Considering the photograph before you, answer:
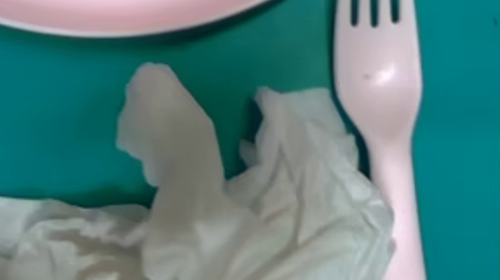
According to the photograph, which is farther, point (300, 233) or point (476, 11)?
point (476, 11)

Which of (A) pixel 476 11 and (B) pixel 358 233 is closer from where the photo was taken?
(B) pixel 358 233

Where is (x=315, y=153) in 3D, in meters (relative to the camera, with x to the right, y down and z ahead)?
(0.016, 0.003, 0.137)

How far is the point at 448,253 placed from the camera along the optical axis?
0.558 feet

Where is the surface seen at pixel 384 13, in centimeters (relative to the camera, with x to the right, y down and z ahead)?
(3.8, -3.6, 15.8)

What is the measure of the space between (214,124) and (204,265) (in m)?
0.048

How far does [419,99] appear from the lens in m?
0.160

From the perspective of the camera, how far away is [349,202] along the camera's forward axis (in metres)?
0.136

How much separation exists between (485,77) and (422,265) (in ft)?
0.196

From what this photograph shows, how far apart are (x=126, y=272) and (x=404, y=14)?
10.3 centimetres

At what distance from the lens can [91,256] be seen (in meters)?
0.148

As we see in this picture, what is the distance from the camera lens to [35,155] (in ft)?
0.546

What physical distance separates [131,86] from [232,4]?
33 mm

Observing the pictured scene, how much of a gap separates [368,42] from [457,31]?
3.0 centimetres

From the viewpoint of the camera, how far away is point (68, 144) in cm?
16.6

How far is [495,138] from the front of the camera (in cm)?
16.8

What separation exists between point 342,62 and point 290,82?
0.017m

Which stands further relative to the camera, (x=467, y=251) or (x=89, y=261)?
(x=467, y=251)

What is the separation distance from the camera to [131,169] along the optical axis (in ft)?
0.546

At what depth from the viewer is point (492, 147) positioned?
6.62 inches

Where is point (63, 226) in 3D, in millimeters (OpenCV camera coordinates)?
(-49, 23, 156)
